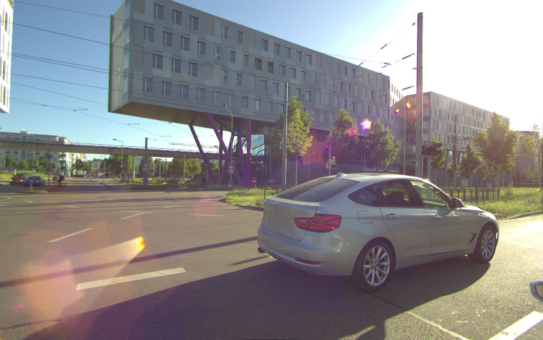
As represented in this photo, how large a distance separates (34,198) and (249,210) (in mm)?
16287

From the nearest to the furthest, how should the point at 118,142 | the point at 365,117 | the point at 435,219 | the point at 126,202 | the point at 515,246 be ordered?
1. the point at 435,219
2. the point at 515,246
3. the point at 126,202
4. the point at 118,142
5. the point at 365,117

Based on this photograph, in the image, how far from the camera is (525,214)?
39.0 ft

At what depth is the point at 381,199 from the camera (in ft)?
12.9

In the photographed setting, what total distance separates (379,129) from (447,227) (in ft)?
175

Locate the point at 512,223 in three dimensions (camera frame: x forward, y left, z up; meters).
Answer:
(9.34, -8.00, -1.67)

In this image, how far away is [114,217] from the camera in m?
8.75

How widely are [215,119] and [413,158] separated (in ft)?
140

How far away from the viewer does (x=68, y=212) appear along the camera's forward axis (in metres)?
9.47

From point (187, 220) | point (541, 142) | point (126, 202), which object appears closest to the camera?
point (187, 220)

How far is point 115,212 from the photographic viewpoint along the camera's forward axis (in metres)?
9.86

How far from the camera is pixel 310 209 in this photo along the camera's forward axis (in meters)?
3.31

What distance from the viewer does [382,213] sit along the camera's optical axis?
3.77 m

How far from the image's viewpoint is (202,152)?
2351 inches

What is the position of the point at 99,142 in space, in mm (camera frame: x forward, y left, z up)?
(56917, 35463, 5719)

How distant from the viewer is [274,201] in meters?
3.08

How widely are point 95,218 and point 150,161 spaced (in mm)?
30192

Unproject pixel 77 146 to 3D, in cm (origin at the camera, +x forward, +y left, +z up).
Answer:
(5472, 3858, 480)

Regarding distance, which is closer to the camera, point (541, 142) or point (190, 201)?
point (190, 201)

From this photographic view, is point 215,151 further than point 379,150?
Yes

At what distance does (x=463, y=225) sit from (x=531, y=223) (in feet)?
23.5

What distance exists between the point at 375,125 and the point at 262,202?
55.7m

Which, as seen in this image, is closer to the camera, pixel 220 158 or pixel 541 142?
pixel 541 142
